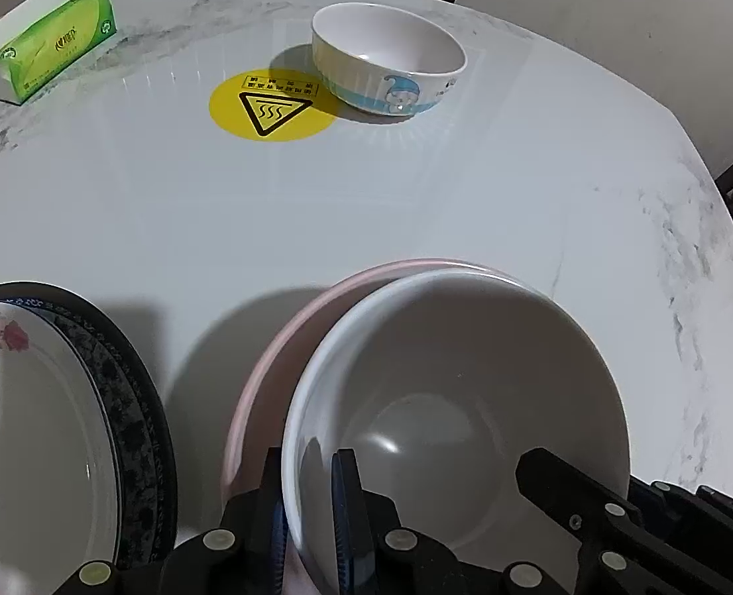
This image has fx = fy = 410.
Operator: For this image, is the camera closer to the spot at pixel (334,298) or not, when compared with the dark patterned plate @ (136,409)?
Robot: yep
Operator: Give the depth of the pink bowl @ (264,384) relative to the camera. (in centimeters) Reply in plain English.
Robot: In camera coordinates, the pink bowl @ (264,384) has a depth of 10.7 cm.
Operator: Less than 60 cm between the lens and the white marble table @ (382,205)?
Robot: yep
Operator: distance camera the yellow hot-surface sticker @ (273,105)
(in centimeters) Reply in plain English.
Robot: The camera is separated from the yellow hot-surface sticker @ (273,105) by 27.9 cm.
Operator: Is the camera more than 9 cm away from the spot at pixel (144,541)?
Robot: yep
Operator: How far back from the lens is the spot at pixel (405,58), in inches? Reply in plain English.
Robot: The spot at pixel (405,58) lies at roughly 12.2 in from the camera.
